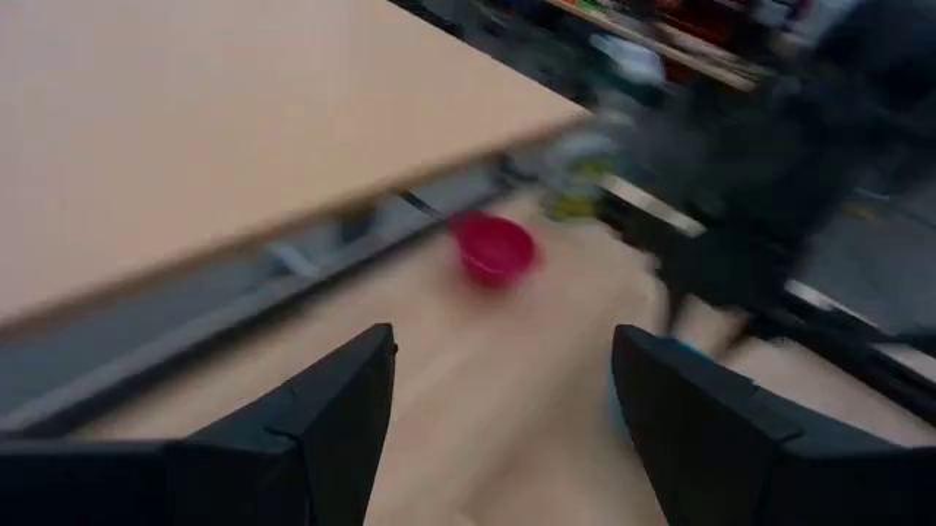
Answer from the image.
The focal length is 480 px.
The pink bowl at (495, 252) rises 43 mm from the tabletop.
